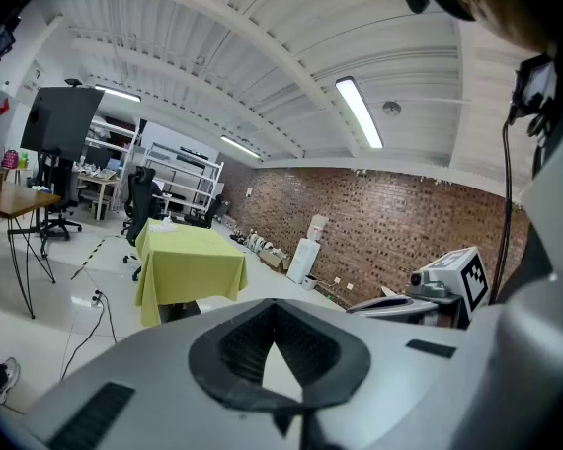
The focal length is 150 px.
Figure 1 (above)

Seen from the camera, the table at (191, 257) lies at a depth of 0.74 meters.
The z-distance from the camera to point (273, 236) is 3.80 meters.
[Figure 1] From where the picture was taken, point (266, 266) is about 3.07 meters away.
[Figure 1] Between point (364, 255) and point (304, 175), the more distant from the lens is point (304, 175).
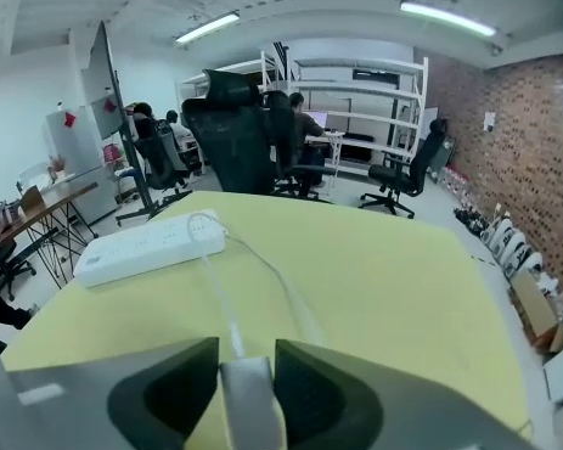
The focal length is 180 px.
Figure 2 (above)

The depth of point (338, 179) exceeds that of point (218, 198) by 2.56 meters.
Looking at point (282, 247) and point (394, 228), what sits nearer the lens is point (282, 247).
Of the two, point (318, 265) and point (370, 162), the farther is point (370, 162).
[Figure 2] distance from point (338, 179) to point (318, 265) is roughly 2.97 meters
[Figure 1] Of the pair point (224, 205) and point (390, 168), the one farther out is point (224, 205).
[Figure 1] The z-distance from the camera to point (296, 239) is 3.27 meters.
